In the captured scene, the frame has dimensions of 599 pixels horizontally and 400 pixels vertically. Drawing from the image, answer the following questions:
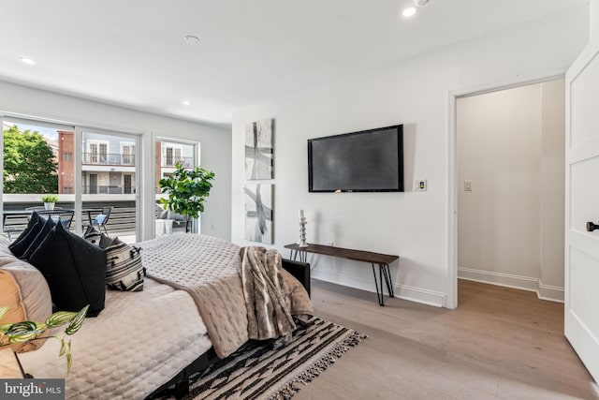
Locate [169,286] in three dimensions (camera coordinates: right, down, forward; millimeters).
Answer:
(-803, 534, 1732)

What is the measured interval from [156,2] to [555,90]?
3.78 metres

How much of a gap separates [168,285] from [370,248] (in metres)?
2.22

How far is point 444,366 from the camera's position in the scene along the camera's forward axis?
5.96 ft

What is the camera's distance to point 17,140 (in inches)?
147

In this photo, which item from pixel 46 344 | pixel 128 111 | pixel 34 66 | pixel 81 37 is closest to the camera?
pixel 46 344

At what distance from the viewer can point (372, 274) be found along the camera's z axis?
326 centimetres

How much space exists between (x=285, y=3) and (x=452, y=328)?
290 centimetres

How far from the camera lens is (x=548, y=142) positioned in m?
2.89

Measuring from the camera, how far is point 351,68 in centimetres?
320

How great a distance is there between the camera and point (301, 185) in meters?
3.92

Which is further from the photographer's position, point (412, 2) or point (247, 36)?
point (247, 36)

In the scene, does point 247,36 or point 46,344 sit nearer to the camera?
point 46,344

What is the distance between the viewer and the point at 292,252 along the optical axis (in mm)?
3887

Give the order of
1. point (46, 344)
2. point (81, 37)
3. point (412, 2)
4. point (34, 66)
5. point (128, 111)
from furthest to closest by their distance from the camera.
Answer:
1. point (128, 111)
2. point (34, 66)
3. point (81, 37)
4. point (412, 2)
5. point (46, 344)

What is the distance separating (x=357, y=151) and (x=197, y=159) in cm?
373

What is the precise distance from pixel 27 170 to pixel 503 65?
18.7 ft

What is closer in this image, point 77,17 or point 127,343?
point 127,343

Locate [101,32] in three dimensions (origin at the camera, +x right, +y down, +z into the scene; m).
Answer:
(-1.74, -1.47, 2.45)

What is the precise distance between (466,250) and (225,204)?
4555 millimetres

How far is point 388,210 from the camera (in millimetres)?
3111

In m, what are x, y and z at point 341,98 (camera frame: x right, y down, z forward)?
(0.52, -1.26, 3.49)

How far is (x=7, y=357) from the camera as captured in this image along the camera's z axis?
84 cm
